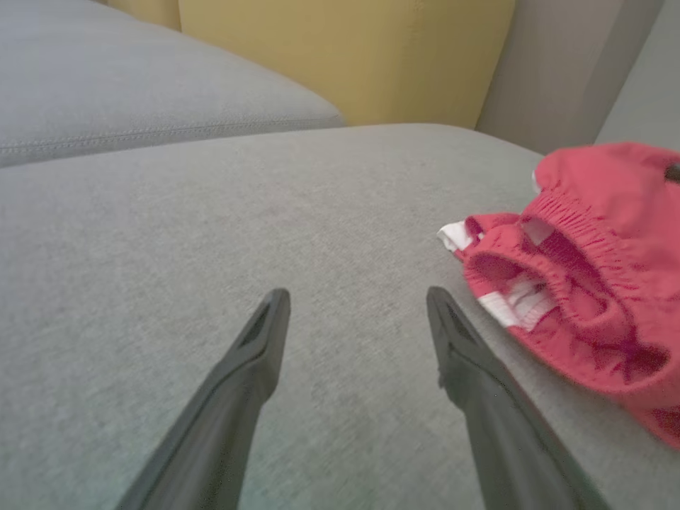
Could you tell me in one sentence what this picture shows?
Two dark gripper fingers reach over a grey fabric surface with a pinkish-red garment with white patches lying on the right and a yellow upholstered-looking panel behind.

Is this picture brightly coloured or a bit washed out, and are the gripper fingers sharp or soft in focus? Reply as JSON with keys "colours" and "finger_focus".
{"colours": "a bit washed out", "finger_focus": "soft"}

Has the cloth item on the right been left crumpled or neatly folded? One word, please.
Crumpled

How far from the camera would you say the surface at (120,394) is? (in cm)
Somewhere near 11.4 centimeters.

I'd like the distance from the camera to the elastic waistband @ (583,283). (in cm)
I'd estimate 14.6 centimeters.

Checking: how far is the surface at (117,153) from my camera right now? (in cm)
It's about 28.1 centimeters away.

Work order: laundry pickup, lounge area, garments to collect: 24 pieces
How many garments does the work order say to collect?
24 pieces

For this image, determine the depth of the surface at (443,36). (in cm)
I'd estimate 60.2 centimeters.

